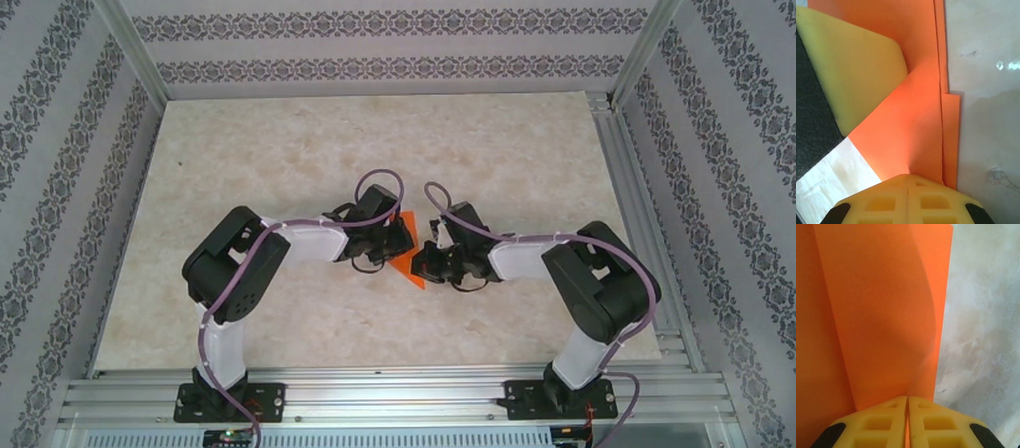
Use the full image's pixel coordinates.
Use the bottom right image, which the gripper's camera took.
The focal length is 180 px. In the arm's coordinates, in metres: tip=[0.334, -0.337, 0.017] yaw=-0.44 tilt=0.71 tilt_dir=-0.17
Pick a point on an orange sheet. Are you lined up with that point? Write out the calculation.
Orange sheet: at (881, 317)
Going straight down, the gripper lands at: (905, 403)
Gap right in the image ≈ -0.012 m
Gap up in the image ≈ 0.046 m
Image right, in the arm's axes = (cos(yaw), sin(yaw)) = (cos(-0.44), sin(-0.44)) = (0.905, -0.426)
Image up, in the arm's axes = (-sin(yaw), cos(yaw)) = (0.426, 0.905)
Move = gap right * image right + gap up * image up = -0.012 * (0.905, -0.426) + 0.046 * (0.426, 0.905) = (0.009, 0.047) m
New position = tip + move = (0.334, -0.337) + (0.009, 0.047) = (0.343, -0.290) m
Distance to move = sqrt(0.009^2 + 0.047^2) = 0.048 m
Lined up (within 0.02 m)? 0.048 >= 0.02, so no
